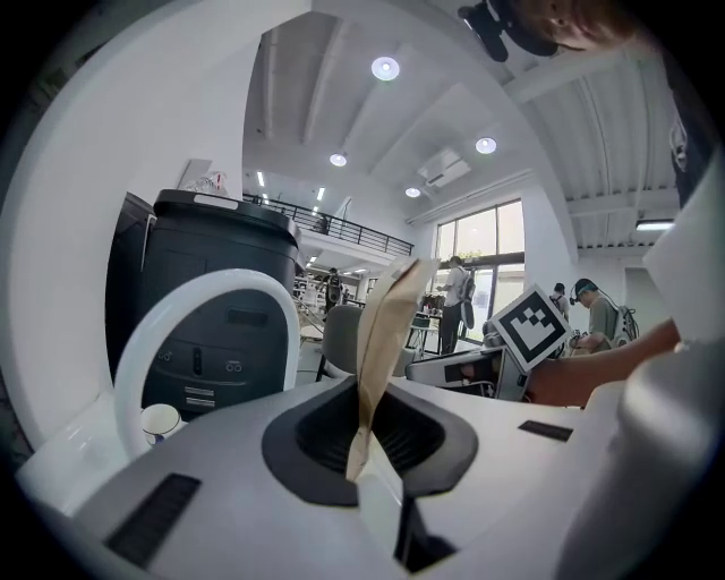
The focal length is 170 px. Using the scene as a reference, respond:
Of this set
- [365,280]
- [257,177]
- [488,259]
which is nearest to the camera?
[488,259]

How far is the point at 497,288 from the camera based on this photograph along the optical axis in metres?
3.92

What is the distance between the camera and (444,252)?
18.872ft

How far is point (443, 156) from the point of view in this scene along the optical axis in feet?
12.11

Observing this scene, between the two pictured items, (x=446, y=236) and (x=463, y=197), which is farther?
(x=446, y=236)

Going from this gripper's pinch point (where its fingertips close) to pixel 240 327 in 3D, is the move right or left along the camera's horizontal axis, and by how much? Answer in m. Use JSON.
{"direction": "left", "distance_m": 0.365}

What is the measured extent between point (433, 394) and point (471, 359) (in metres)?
0.12

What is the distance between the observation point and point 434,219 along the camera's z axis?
5.90 m

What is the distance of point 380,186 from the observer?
18.109 feet

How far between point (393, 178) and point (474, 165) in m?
2.59

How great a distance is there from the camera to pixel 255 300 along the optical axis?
46.2 cm

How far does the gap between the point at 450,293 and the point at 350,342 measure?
2144 mm

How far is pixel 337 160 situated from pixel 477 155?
3952 millimetres

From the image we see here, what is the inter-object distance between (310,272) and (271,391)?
5601mm

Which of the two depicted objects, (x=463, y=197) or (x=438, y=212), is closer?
(x=463, y=197)

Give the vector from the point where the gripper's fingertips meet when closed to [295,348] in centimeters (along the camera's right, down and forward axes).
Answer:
(-9.6, 2.2, 10.3)

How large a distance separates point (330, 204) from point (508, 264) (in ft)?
19.28

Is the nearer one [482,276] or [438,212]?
[482,276]

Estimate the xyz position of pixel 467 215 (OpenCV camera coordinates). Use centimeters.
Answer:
(350.8, -252.3, 488.6)

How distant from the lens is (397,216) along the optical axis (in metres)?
6.26

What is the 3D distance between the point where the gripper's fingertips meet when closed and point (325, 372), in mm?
874

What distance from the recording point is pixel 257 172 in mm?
4477

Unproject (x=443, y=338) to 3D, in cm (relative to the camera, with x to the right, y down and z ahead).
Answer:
(117.9, 67.2, 228.2)

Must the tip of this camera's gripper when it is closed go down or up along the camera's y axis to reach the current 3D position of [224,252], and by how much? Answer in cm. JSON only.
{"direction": "up", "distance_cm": 16.7}

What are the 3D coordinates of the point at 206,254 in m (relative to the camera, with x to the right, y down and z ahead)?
(-0.438, -0.106, 0.382)

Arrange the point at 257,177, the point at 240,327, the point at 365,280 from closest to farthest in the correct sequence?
the point at 240,327 < the point at 257,177 < the point at 365,280

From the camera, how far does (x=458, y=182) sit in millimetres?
4427
